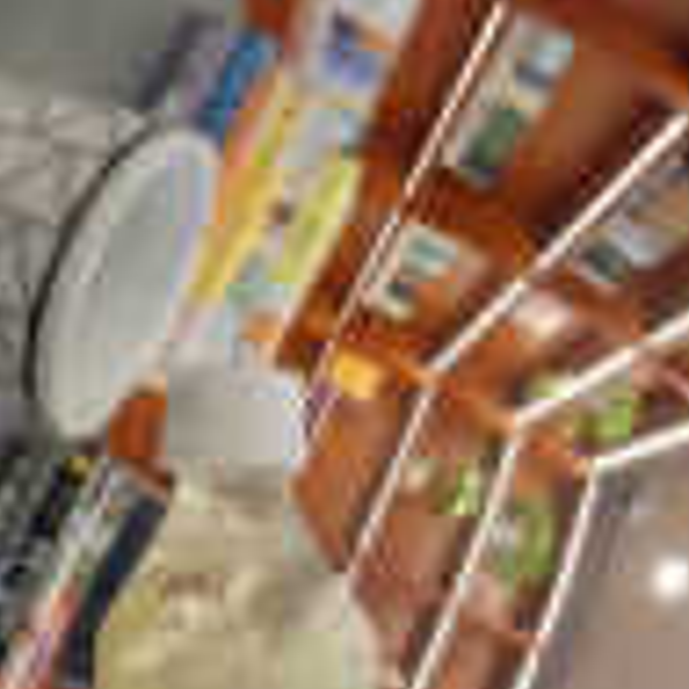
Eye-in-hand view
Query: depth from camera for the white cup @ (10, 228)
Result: 10.6 centimeters
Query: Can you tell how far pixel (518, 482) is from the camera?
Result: 266.7 centimeters
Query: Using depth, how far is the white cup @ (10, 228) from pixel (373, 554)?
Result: 246.4 centimeters
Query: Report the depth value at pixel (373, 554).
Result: 241.4 centimeters
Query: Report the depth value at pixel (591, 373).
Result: 213.8 centimeters
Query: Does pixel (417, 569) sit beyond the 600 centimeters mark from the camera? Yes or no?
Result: No
